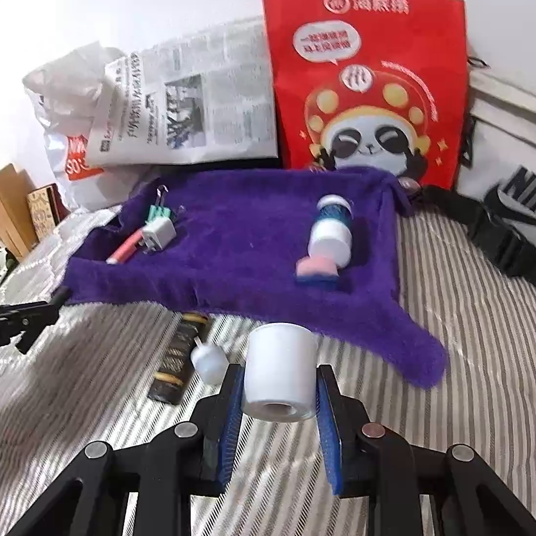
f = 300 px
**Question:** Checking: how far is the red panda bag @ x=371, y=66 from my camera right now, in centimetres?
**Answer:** About 24.7 centimetres.

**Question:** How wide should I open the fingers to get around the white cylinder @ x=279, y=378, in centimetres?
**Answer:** About 2.6 centimetres.

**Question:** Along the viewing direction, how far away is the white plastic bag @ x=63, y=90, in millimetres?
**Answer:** About 259 millimetres.

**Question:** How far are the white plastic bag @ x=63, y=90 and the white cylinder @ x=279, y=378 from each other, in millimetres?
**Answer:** About 464 millimetres.

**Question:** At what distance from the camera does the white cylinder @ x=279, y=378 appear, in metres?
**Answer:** About 0.102 metres.

